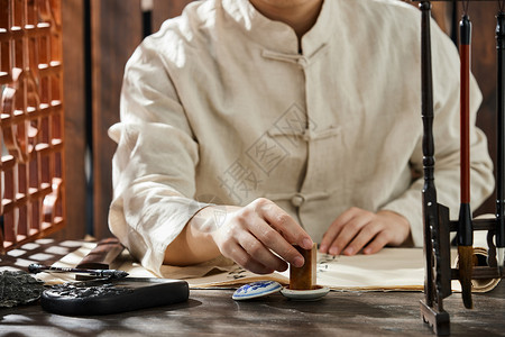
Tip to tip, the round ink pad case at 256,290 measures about 2in.
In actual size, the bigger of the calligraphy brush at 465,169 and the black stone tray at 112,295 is the calligraphy brush.
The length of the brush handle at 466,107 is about 7in.
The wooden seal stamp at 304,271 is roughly 1in across.
